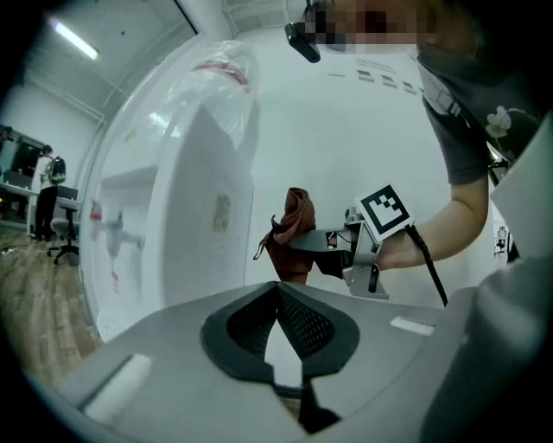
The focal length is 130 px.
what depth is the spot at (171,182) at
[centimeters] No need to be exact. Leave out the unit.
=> 11
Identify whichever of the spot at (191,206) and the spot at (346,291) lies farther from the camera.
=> spot at (346,291)
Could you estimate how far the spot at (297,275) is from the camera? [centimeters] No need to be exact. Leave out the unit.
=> 21
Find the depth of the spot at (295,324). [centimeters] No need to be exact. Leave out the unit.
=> 8
